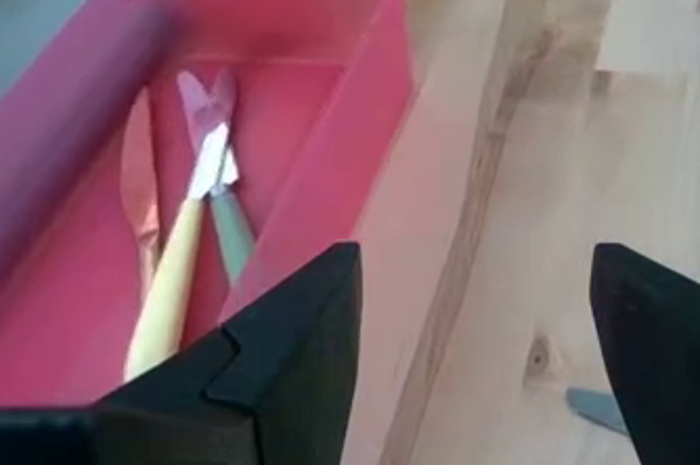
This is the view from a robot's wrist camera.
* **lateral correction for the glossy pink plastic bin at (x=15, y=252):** Left.
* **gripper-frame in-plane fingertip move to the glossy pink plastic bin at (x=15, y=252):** 9 inches to the left, 4 inches down.
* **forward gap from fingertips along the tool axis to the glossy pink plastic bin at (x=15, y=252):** 8 inches.
